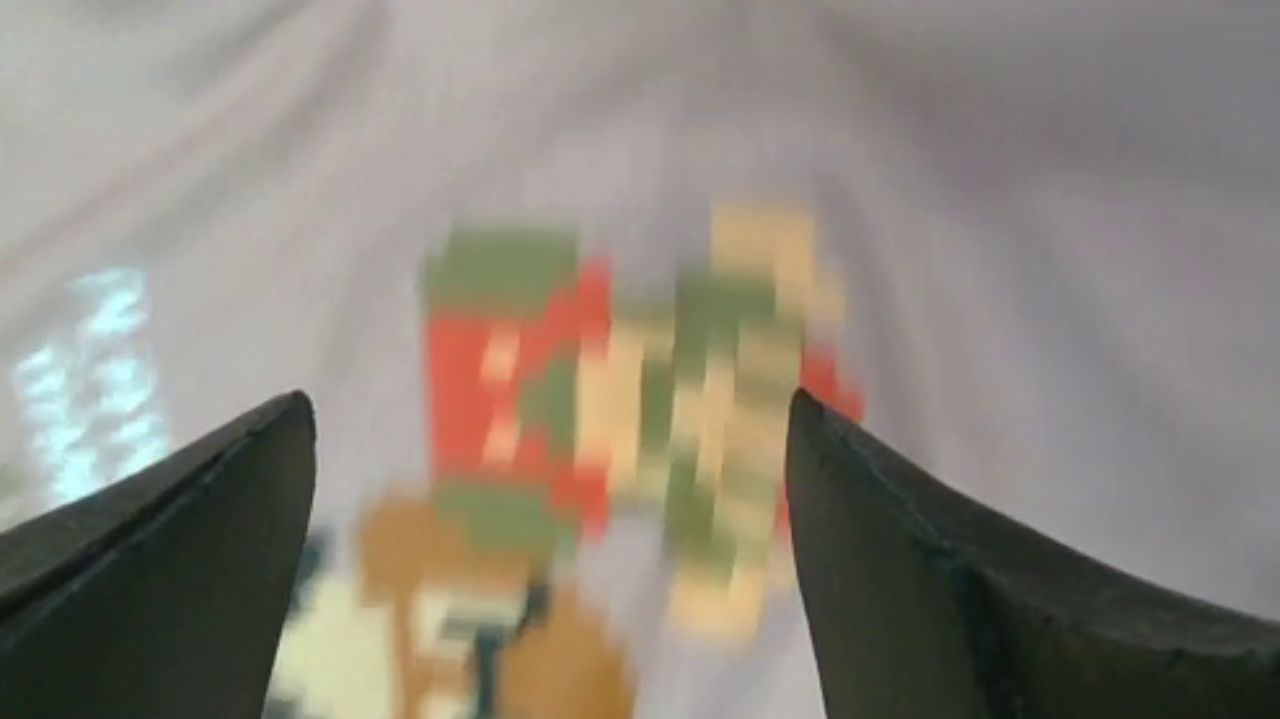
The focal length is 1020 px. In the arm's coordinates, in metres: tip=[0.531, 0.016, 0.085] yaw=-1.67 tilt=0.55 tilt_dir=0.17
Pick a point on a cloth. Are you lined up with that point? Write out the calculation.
Cloth: pixel (166, 1)
Going straight down, the gripper lands at: (613, 267)
Error right in the image ≈ -0.092 m
Error up in the image ≈ 0.054 m
Image right, in the arm's axes = (cos(yaw), sin(yaw)) = (cos(-1.67), sin(-1.67)) = (-0.099, -0.995)
Image up, in the arm's axes = (-sin(yaw), cos(yaw)) = (0.995, -0.099)
Move = error right × image right + error up × image up = -0.092 × (-0.099, -0.995) + 0.054 × (0.995, -0.099) = (0.063, 0.086) m
Target = tip + move = (0.531, 0.016) + (0.063, 0.086) = (0.594, 0.102) m
Distance to move = √(0.063² + 0.086²) = 0.107 m
Lined up (within 0.02 m)? 0.107 ≥ 0.02, so no
